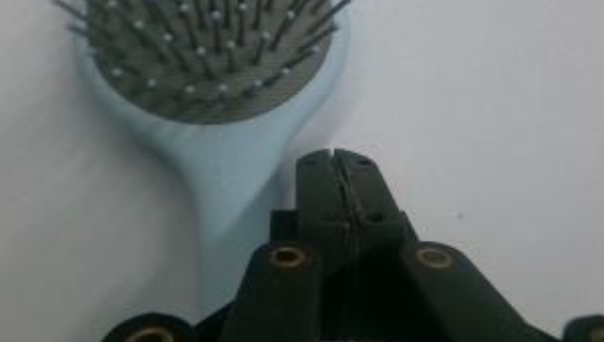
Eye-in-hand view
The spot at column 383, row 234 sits 3 in from the camera.
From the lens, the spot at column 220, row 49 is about 4 in away.
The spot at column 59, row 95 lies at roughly 5 in from the camera.
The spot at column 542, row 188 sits 5 in from the camera.
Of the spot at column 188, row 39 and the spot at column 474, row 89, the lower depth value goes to the spot at column 188, row 39.
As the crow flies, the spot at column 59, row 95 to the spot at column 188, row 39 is 2 in.
